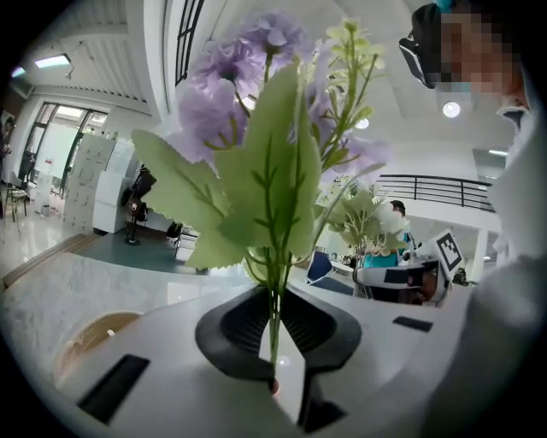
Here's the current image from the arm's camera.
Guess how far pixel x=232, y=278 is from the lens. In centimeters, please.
Pixel x=232, y=278 sits about 58.7cm away.
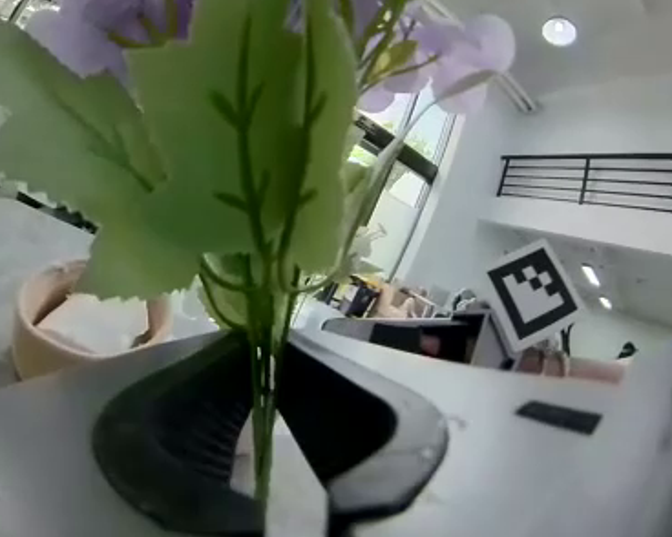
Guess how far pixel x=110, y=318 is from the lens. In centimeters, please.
Pixel x=110, y=318 sits about 24.0cm away.
